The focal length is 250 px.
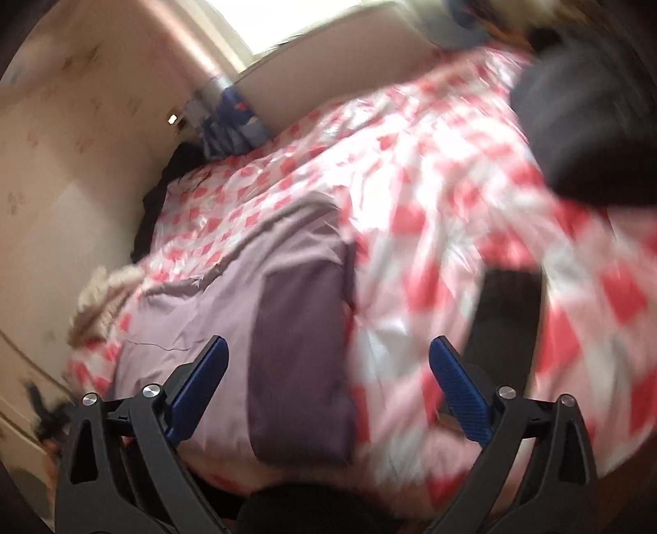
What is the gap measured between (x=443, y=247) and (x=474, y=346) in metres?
0.124

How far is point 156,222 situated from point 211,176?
330 millimetres

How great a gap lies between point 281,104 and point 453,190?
1050 millimetres

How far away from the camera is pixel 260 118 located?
1.061 metres

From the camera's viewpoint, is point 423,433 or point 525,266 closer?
point 423,433

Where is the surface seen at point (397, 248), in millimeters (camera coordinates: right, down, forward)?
(86, -24, 303)

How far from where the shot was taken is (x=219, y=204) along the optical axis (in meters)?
0.892

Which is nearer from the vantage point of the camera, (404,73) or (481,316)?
(481,316)

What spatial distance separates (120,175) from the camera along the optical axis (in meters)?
0.961

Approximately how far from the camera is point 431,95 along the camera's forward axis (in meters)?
0.589

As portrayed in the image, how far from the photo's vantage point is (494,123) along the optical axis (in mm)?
414

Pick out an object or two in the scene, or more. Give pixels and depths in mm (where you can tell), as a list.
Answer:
- dark flat tablet (505, 320)
- large purple garment (254, 295)
- black garment (587, 131)
- red-and-white checked bed cover (431, 197): 331 mm
- beige cloth (98, 295)
- darker purple folded strip (302, 361)

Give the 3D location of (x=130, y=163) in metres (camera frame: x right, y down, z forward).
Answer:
(-1.128, -0.598, 1.031)

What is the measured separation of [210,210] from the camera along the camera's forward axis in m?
0.952

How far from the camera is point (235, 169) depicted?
105.8cm

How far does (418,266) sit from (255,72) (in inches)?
47.22

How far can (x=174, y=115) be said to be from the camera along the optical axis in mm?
1028

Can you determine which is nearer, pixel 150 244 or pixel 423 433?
pixel 423 433
